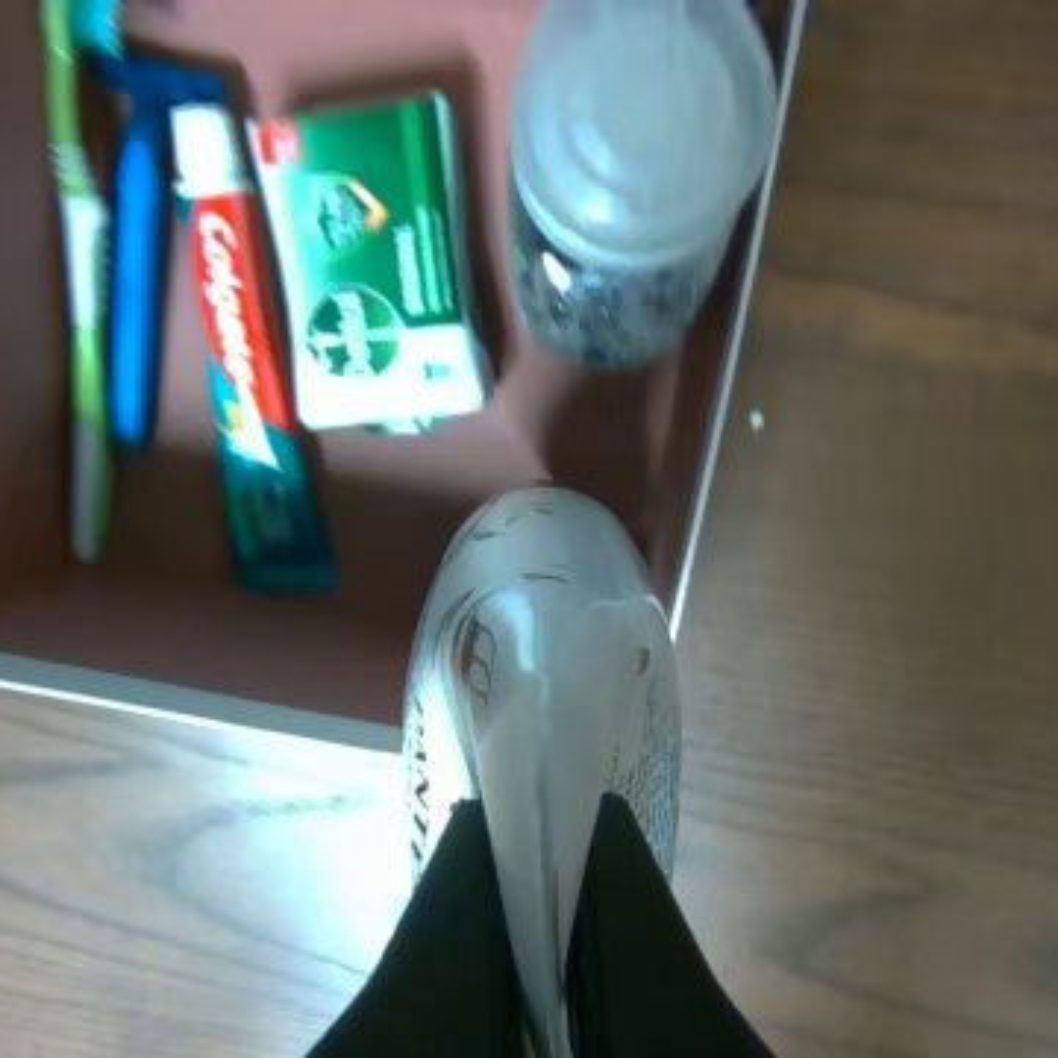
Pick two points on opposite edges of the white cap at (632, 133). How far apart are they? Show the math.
Physical span ≈ 4.5 cm
Endpoints: (515, 133), (771, 133)
Apparent span = 771 - 515 = 256 px
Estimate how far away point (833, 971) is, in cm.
34.8
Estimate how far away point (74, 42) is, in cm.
25.4
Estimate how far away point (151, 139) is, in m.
0.271
